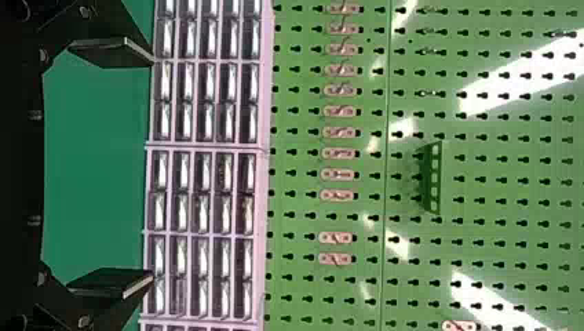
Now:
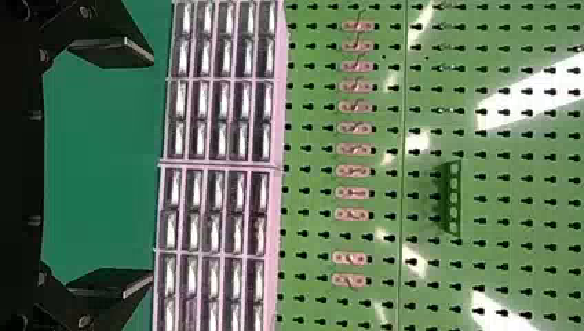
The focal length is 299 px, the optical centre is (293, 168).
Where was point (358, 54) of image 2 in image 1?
[343, 37]
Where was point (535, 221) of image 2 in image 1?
[508, 199]
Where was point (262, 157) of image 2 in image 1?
[249, 139]
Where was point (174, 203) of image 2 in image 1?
[161, 185]
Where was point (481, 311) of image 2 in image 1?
[458, 283]
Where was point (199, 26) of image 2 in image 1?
[182, 6]
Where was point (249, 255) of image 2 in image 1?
[238, 235]
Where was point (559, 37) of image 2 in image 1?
[537, 22]
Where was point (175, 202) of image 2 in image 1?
[163, 184]
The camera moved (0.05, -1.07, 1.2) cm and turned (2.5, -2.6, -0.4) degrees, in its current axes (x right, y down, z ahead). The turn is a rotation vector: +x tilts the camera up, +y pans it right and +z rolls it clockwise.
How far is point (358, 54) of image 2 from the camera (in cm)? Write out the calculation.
Same point in image 1: (343, 37)
Lens distortion: small
Corrected for the turn = (343, 37) rotated by (-2.5, 2.6, 0.4) degrees = (357, 52)
Shift in y = 52 - 54 = -2 px, too small to triangulate
Depth: about 70.1 cm
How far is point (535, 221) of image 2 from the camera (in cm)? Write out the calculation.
Same point in image 1: (508, 199)
Lens distortion: small
Corrected for the turn = (508, 199) rotated by (-2.5, 2.6, 0.4) degrees = (530, 215)
Shift in y = 215 - 221 = -6 px, too small to triangulate
Depth: about 64.5 cm
